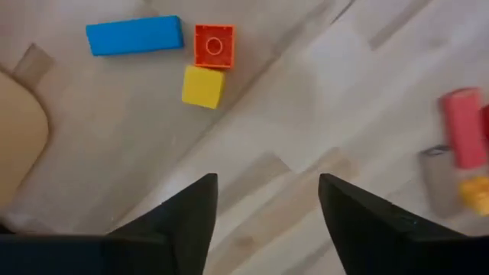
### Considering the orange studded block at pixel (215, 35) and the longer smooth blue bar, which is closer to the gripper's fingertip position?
the orange studded block

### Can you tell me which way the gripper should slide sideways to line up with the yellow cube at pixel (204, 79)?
left

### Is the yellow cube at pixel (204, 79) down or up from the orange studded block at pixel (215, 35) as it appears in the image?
down

